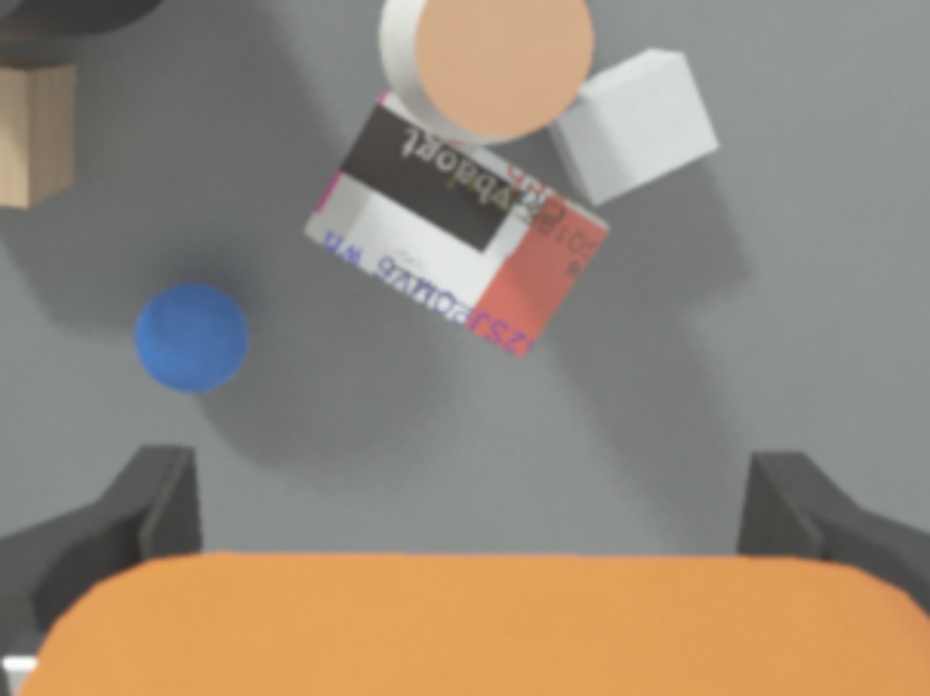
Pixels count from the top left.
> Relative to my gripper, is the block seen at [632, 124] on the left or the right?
right
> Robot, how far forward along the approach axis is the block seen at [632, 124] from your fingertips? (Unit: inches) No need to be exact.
4 inches
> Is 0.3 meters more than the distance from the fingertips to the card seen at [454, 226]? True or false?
true
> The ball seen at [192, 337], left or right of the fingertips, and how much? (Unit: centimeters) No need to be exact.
left: 8 centimeters
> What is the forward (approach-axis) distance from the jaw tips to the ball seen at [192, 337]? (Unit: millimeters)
107 millimeters
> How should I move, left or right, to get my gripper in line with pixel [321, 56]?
left
